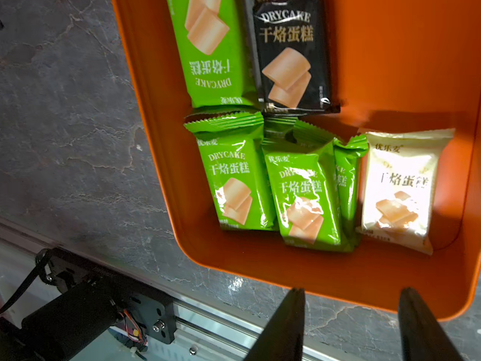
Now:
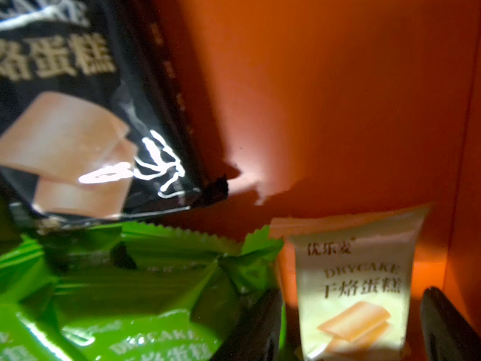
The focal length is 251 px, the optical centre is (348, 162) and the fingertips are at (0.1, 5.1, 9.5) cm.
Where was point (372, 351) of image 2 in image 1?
[405, 235]
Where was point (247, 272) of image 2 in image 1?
[346, 158]
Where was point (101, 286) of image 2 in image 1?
[281, 142]
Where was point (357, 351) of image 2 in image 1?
[395, 231]
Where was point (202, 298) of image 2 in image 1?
[324, 154]
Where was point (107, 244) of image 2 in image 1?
[285, 130]
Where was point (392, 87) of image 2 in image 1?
[438, 60]
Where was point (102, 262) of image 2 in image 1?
[281, 138]
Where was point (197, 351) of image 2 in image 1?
[314, 185]
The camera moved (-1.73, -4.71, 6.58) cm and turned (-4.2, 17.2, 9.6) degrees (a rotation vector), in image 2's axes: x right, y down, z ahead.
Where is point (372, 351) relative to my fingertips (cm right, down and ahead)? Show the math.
In image 1: (405, 235)
Lens distortion: small
Corrected for the turn = (405, 235) rotated by (4.2, -17.2, -9.6) degrees = (338, 210)
Parallax in y = 210 - 351 = -141 px
Pixels from centre = 210 - 162 = 48 px
Depth = (focal length * move down - pixels from centre * move ahead) / parallax = (251 * (-4.71) - 48 * 6.58) / (-141) = (-1182.21 - 315.84) / (-141) = -1498.05 / (-141) = 10.6 cm
Right of the camera: about 1.0 cm
Down from the camera: about 7.5 cm
Offset = (right, down, depth) - fingertips = (1.0, 7.5, 10.6) - (0.1, 5.1, 9.5) = (0.9, 2.4, 1.1) cm
Is that point where the fingertips would close? no
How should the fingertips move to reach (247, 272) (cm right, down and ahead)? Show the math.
In image 1: (346, 158)
Lens distortion: small
Corrected for the turn = (346, 158) rotated by (4.2, -17.2, -9.6) degrees = (266, 146)
Parallax in y = 146 - 272 = -126 px
Pixels from centre = 146 - 162 = -16 px
Depth = (focal length * move down - pixels from centre * move ahead) / parallax = (251 * (-4.71) - (-16) * 6.58) / (-126) = (-1182.21 - (-105.28)) / (-126) = -1076.93 / (-126) = 8.5 cm
Right of the camera: about -3.5 cm
Down from the camera: about 3.5 cm
Offset = (right, down, depth) - fingertips = (-3.5, 3.5, 8.5) - (0.1, 5.1, 9.5) = (-3.6, -1.6, -1.0) cm
Is that point where the fingertips would close? no
